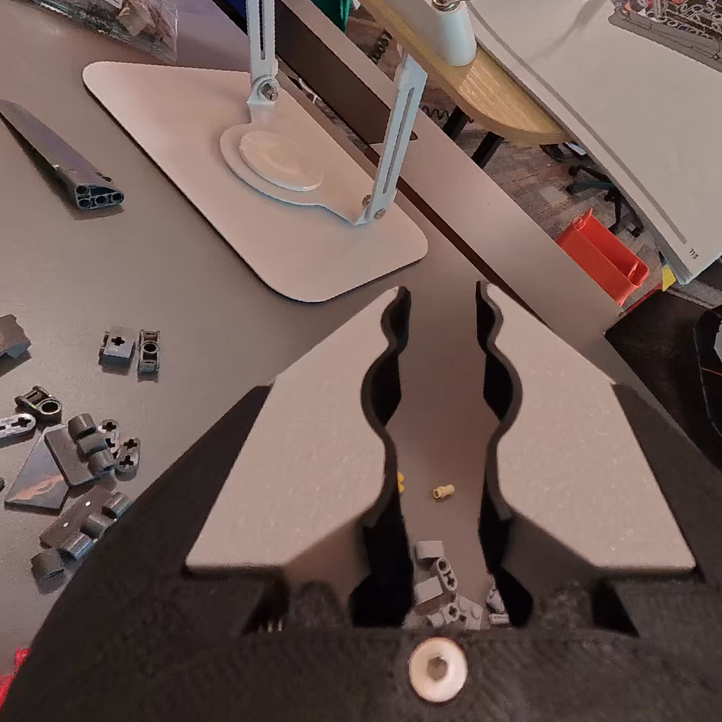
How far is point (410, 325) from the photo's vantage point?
34.0 centimetres

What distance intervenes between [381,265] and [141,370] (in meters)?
0.18

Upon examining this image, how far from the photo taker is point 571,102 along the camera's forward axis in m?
0.19

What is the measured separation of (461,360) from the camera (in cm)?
34.1

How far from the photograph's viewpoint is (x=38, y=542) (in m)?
0.19

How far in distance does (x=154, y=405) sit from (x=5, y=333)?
6.1 cm

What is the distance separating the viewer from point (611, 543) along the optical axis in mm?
62

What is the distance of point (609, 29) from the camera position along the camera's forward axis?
190mm

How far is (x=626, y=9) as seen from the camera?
19.0cm

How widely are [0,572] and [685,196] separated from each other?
0.937 ft

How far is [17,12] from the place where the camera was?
0.35 meters

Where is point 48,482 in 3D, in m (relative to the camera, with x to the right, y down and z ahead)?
(-0.109, 0.043, 0.201)

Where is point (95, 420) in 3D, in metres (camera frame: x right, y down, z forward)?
(-0.105, 0.024, 0.223)

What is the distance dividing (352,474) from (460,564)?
0.657 ft

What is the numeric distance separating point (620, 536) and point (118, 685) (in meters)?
0.06

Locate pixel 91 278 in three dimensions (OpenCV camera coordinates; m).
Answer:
(-0.125, -0.041, 0.260)

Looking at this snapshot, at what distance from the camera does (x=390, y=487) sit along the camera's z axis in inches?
2.96

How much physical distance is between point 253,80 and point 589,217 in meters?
2.10
